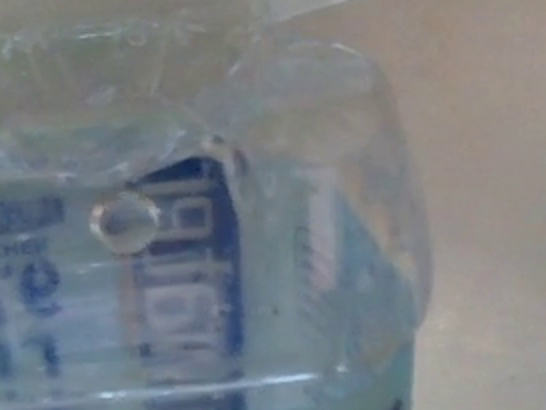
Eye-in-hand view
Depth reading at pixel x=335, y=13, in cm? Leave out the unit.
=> 10.7
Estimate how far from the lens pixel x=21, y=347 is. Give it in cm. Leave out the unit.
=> 6.1
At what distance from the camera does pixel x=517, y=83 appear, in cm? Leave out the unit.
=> 11.7
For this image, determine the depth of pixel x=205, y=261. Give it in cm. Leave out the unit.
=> 6.6
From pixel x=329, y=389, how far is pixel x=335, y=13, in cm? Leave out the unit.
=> 5.7
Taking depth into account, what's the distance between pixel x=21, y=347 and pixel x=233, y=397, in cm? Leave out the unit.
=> 1.8
